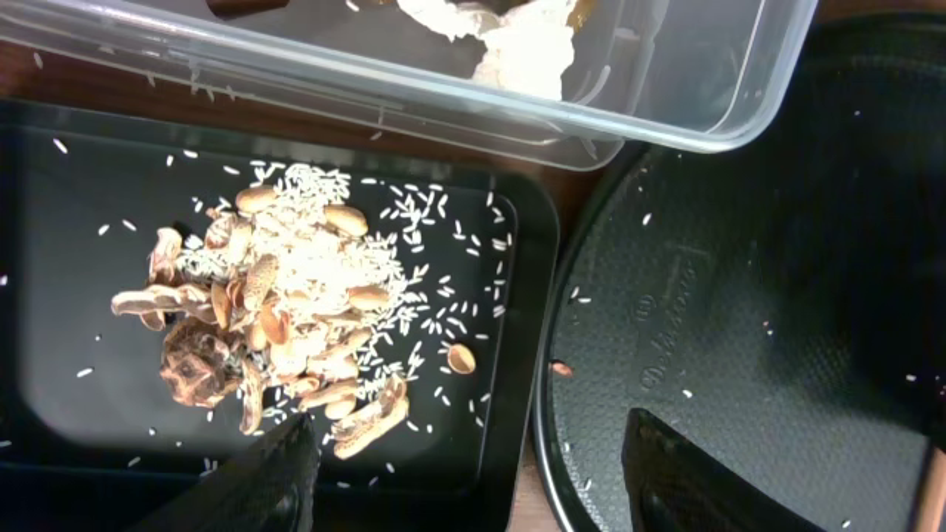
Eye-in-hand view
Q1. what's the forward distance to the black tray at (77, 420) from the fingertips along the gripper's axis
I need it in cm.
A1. Estimated 10.5 cm.

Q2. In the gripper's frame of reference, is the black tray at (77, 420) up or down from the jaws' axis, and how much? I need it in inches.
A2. Go 3.9 in down.

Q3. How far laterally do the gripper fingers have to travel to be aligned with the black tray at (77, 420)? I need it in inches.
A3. From here, 7.7 in left.

